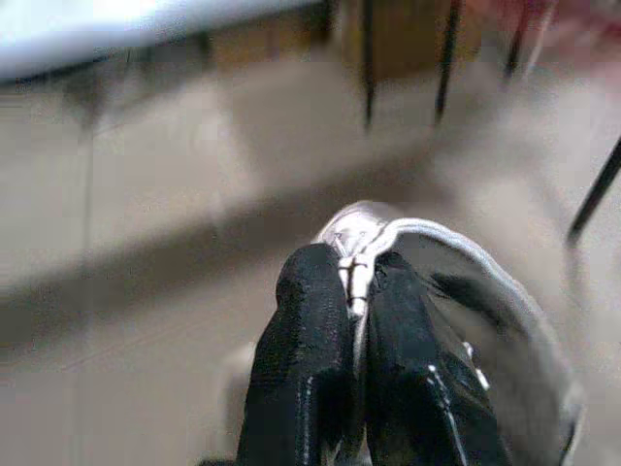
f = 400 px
[INFO] nearest to cam (the spot at column 395, row 238|the spot at column 527, row 237): The spot at column 395, row 238
[INFO] depth reading for the spot at column 84, row 333: 35 in
[INFO] range offset the spot at column 191, row 349 behind the spot at column 380, row 285: 30 in
[INFO] the spot at column 573, row 281 depth from viewpoint: 33 in
[INFO] the spot at column 108, row 377 depth estimate: 33 in
